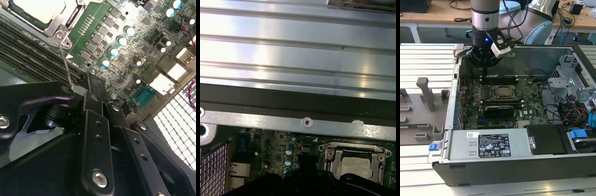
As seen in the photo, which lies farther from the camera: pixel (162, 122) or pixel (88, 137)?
pixel (162, 122)

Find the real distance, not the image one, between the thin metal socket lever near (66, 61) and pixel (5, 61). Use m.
0.068

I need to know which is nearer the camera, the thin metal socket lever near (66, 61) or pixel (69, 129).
pixel (69, 129)

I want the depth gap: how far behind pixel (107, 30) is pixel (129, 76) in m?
0.038

